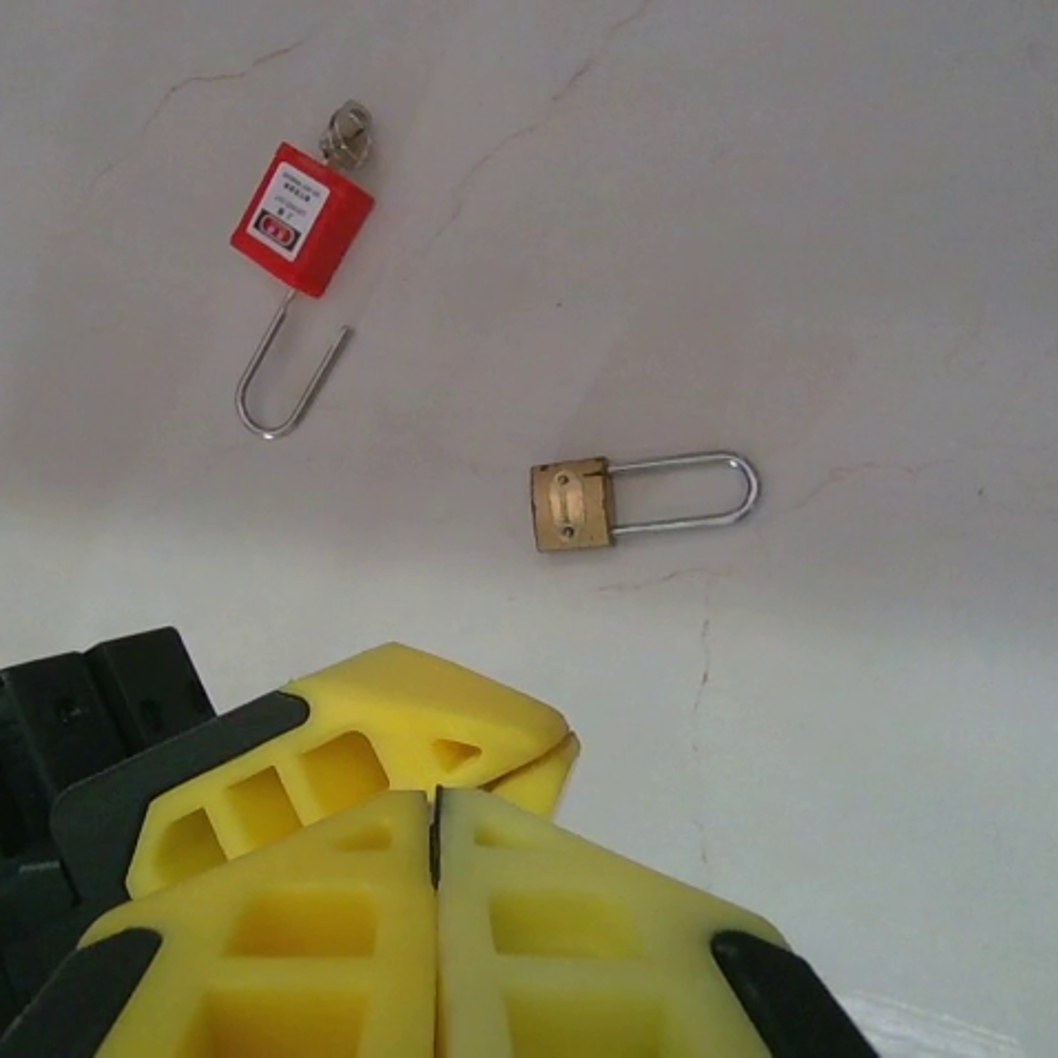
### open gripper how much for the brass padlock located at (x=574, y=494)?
2.4 centimetres

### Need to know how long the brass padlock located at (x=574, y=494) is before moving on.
7.2 centimetres

